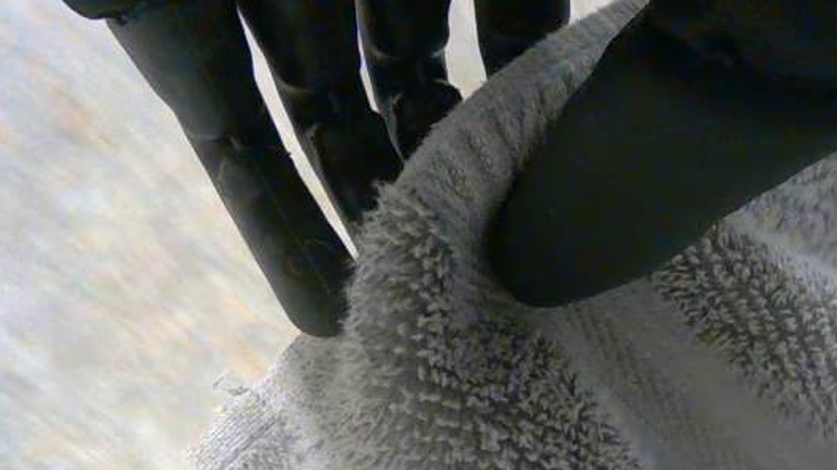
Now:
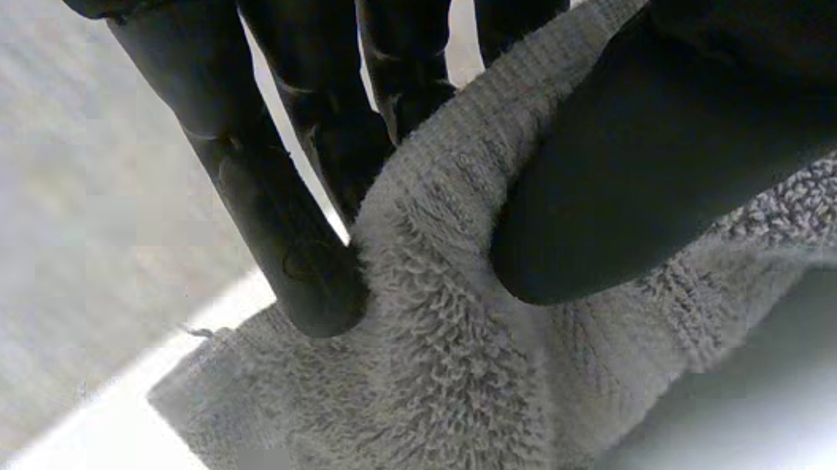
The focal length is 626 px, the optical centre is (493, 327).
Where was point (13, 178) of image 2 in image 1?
[222, 360]
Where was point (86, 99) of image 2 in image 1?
[270, 291]
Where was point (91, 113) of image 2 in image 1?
[274, 301]
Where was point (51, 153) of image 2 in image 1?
[247, 336]
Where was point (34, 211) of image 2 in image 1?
[236, 382]
